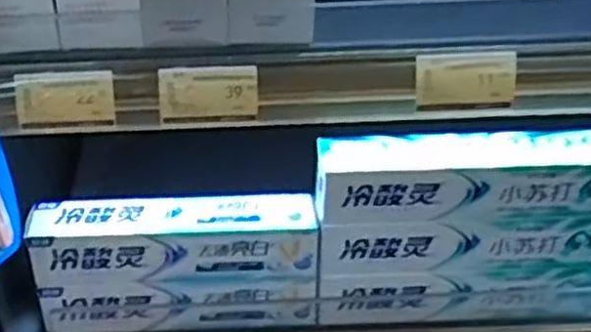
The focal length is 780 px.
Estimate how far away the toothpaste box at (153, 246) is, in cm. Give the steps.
Edge pixels: (26, 245), (318, 232)
Real span ≈ 23.7 cm
Span in pixels = √((318 − 26)² + (245 − 232)²) = 292 px
Depth = focal length × real span / span in pixels = 780 × 23.7 / 292 = 63.3 cm
